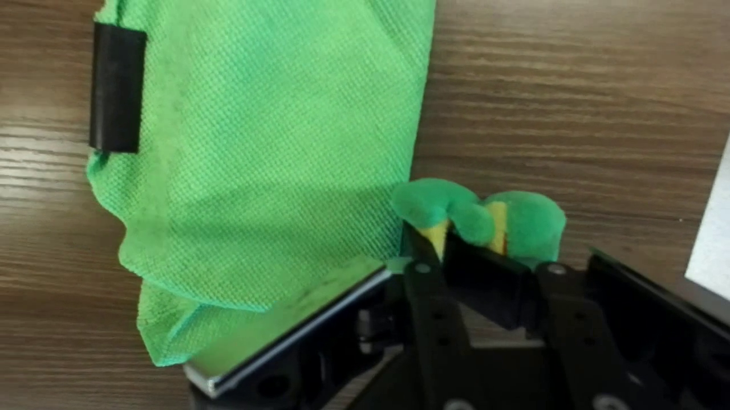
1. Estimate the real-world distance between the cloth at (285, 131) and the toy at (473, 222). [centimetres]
7.9 centimetres
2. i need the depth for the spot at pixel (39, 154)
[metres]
0.184 metres
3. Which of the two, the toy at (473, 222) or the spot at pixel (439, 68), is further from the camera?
the spot at pixel (439, 68)
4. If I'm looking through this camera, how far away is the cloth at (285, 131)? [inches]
6.4 inches
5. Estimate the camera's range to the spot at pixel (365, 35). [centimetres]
15.6 centimetres
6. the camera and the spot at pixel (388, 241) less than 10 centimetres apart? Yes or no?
no
